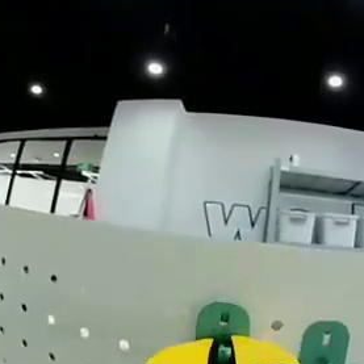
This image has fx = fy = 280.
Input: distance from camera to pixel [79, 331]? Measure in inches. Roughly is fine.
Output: 5 inches
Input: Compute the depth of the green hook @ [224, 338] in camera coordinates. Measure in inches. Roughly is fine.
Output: 5 inches
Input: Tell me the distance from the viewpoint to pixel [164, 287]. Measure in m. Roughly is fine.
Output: 0.13 meters
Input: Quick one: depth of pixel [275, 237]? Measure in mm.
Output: 1883 millimeters
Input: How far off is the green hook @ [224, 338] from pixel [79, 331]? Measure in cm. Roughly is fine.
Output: 8 centimeters
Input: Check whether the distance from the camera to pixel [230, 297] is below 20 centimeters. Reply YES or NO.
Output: YES
